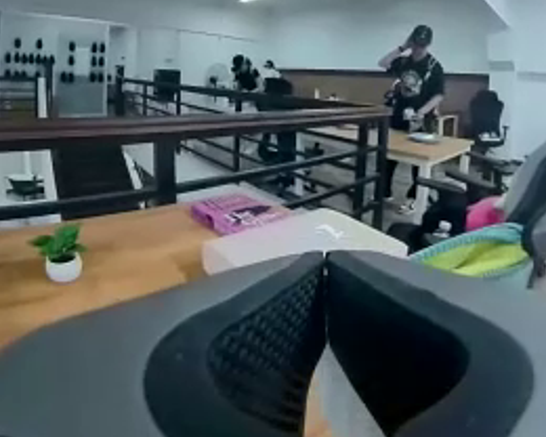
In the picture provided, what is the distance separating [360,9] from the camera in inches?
182.30

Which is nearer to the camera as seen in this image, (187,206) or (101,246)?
(101,246)

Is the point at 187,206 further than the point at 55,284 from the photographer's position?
Yes

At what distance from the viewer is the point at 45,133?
71.8 cm

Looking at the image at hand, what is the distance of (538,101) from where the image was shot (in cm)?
328.6

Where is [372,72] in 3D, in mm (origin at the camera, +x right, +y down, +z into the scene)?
(1749, -2485, 4939)

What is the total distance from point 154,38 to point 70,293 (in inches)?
233.78

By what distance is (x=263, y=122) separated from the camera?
112.9 cm

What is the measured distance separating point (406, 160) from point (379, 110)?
369 millimetres

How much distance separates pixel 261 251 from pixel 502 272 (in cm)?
46.8

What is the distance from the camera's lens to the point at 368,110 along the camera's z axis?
5.015 ft

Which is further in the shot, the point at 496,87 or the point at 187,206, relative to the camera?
the point at 496,87

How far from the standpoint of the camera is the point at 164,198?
1011 mm

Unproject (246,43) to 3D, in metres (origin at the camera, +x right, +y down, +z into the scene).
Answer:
(-0.634, -3.532, 5.842)

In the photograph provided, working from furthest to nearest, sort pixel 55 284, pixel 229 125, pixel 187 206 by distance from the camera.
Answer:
pixel 229 125 → pixel 187 206 → pixel 55 284

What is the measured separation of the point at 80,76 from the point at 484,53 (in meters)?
7.824

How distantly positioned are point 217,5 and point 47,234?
6.163 m

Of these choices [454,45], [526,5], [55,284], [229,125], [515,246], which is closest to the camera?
[515,246]

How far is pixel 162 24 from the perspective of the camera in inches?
203.58

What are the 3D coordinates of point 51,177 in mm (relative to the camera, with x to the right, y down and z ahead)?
(-2632, -308, 3511)

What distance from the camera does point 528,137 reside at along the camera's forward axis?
3.581 metres

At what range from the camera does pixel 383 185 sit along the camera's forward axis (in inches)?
71.13

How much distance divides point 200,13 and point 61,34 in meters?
3.060
